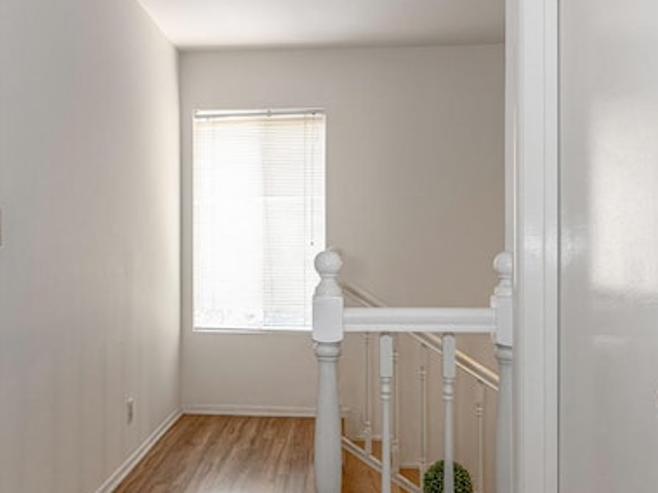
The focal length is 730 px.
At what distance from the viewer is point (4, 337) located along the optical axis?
228cm

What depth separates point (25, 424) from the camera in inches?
94.8

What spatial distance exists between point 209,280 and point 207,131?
1.06 m

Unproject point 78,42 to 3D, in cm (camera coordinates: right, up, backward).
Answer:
(-106, 87, -306)

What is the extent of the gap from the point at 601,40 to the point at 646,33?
0.21 meters

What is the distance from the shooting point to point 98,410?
10.4ft

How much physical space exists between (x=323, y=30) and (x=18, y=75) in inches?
102

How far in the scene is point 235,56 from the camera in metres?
5.12

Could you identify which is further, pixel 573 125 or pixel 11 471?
pixel 11 471

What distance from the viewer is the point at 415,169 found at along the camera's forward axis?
5111mm

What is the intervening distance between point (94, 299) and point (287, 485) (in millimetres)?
1309

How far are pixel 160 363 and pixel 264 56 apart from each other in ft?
7.35

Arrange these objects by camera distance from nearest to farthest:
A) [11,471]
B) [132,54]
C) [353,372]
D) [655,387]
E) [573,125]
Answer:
[655,387], [573,125], [11,471], [132,54], [353,372]

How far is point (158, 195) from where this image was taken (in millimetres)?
4436

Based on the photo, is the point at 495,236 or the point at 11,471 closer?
the point at 11,471

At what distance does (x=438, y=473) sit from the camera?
2.59m

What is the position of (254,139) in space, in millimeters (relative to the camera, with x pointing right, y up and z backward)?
(-532, 750, -5157)

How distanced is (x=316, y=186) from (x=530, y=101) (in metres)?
3.63

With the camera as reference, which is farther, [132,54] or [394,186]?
[394,186]

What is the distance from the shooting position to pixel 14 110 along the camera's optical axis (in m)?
2.41

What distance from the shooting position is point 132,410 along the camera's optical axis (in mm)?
3747

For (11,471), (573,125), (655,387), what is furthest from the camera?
(11,471)

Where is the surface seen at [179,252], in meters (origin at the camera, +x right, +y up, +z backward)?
(-1.05, -0.04, -5.04)
